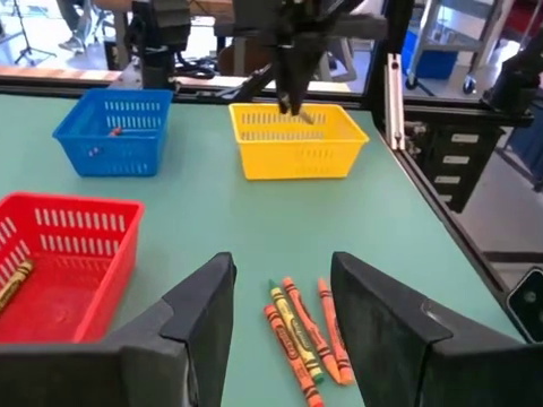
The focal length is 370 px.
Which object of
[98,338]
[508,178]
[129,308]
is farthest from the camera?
[508,178]

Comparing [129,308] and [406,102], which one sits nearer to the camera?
[129,308]

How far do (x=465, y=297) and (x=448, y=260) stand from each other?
4.7cm

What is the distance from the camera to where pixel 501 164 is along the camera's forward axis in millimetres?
2469

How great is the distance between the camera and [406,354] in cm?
6.6

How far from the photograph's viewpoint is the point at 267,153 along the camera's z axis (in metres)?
0.425

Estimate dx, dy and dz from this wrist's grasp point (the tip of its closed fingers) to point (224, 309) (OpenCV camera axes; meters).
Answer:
(-0.014, 0.005, -0.024)

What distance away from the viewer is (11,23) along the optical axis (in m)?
3.819

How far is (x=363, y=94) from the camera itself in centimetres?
63.4

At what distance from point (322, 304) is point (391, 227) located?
0.150 m

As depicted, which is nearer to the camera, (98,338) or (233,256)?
(98,338)

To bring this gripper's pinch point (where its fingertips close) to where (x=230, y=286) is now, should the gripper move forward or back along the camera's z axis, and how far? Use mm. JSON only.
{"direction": "back", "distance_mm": 20}

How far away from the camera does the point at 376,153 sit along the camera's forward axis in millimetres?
555

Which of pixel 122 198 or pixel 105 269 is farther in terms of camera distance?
pixel 122 198

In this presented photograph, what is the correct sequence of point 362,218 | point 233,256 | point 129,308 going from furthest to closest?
1. point 362,218
2. point 233,256
3. point 129,308

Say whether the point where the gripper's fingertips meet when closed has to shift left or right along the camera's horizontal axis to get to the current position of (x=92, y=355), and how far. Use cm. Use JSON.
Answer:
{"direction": "left", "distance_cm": 2.1}

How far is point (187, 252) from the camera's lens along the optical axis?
345 millimetres

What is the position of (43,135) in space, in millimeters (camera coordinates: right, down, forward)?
(-329, -99, 505)

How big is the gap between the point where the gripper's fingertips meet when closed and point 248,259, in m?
0.240

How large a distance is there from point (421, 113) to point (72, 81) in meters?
0.613

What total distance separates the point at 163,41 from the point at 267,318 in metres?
0.448

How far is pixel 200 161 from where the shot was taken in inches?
19.23

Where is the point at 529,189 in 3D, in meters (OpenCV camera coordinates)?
(1.509, -0.082, 2.223)

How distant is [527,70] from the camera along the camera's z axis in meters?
0.618

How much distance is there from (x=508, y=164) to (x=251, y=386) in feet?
9.011

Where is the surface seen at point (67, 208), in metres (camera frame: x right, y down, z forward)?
(-0.173, 0.004, 0.299)

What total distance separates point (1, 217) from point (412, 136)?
0.611m
